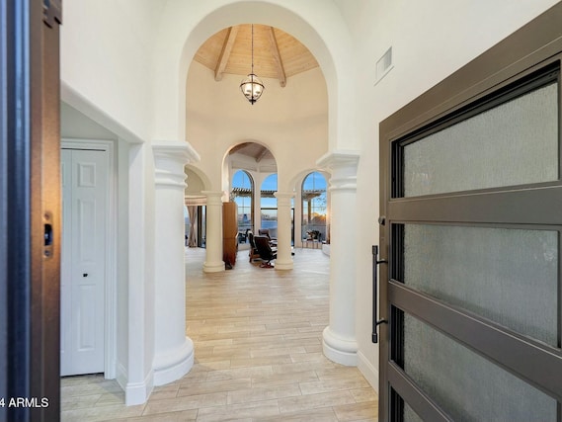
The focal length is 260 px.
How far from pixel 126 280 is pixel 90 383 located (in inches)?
41.5

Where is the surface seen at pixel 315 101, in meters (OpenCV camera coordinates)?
(0.98, -3.07, 7.30)

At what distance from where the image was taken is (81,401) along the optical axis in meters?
2.27

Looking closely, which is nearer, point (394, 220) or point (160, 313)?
point (394, 220)

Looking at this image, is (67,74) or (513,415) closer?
(513,415)

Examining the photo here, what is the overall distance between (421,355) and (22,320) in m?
1.62

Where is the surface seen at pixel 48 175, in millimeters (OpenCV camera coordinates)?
(-465, -71, 551)

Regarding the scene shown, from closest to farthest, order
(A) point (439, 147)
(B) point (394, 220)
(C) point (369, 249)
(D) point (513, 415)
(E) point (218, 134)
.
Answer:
1. (D) point (513, 415)
2. (A) point (439, 147)
3. (B) point (394, 220)
4. (C) point (369, 249)
5. (E) point (218, 134)

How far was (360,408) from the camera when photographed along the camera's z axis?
2.09 m

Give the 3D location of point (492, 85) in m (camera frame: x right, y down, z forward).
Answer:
(0.78, -0.46, 0.92)

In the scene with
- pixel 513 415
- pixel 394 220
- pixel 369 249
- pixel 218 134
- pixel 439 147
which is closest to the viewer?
pixel 513 415

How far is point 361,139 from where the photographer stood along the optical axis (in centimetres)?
261

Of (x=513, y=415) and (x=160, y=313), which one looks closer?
(x=513, y=415)

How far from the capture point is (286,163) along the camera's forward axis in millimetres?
7825

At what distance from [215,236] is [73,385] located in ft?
16.9

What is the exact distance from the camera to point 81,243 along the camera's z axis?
8.39 ft

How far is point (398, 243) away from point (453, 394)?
30.1 inches

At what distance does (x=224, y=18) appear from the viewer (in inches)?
106

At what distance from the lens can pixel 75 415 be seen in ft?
6.96

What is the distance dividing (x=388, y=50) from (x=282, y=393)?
3.02 m

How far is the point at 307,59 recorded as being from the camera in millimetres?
7067

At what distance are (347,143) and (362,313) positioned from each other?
67.9 inches

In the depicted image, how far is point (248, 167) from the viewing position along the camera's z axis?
1282 cm
